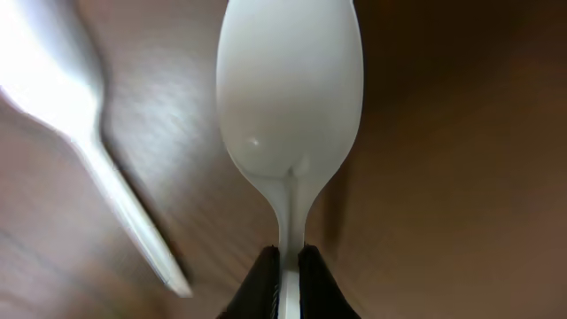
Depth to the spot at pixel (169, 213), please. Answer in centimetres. 14.5 centimetres
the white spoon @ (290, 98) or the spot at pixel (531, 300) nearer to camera the white spoon @ (290, 98)
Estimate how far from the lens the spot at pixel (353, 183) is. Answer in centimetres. 14.1 centimetres
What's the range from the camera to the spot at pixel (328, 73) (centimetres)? 10.7 centimetres
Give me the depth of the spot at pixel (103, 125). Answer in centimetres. 12.2 centimetres
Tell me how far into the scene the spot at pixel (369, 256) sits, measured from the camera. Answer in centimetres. 16.5 centimetres
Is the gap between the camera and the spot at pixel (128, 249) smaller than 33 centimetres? yes
